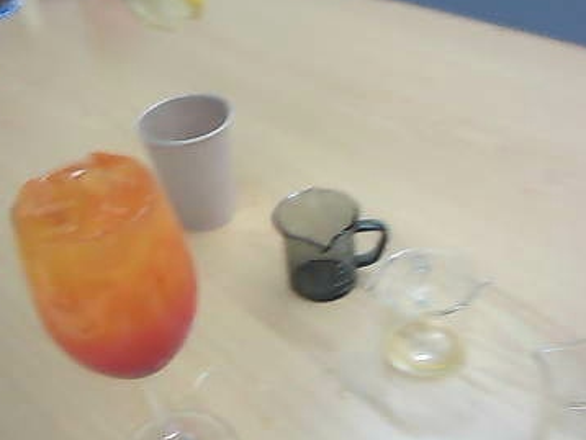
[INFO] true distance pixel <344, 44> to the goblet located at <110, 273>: 60.8cm
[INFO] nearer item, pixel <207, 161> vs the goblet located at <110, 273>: the goblet located at <110, 273>
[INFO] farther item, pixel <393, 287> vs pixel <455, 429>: pixel <393, 287>
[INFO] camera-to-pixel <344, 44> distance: 85.4cm
